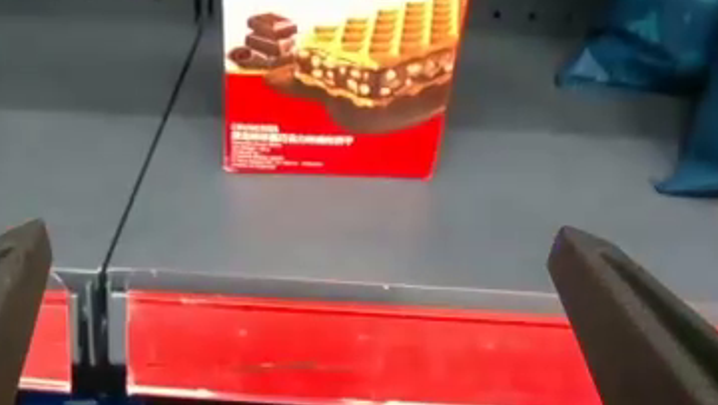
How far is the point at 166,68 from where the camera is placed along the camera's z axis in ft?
1.380

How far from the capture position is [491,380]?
264 millimetres

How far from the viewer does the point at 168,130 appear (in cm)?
35.1

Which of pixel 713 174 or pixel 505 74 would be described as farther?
pixel 505 74

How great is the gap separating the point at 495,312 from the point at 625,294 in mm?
156

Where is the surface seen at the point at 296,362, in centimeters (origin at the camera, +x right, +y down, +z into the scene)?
(-2.5, 6.4, 25.6)

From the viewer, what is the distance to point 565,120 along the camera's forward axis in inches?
16.44

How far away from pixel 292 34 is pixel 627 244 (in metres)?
0.175

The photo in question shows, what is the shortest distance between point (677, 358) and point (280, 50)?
233mm

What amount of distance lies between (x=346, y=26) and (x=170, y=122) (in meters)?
0.122

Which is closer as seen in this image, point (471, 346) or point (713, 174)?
point (471, 346)

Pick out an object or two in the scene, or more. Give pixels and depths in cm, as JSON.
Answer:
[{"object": "wafer box", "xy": [352, 36], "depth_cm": 30.0}]

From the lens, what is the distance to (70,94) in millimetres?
375

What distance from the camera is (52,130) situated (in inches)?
13.25

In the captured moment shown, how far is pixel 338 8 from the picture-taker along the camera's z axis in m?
0.291

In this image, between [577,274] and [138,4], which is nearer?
[577,274]

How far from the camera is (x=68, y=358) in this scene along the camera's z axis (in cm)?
24.9

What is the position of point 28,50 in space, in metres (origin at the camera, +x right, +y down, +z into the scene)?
(-0.224, -0.104, 0.425)
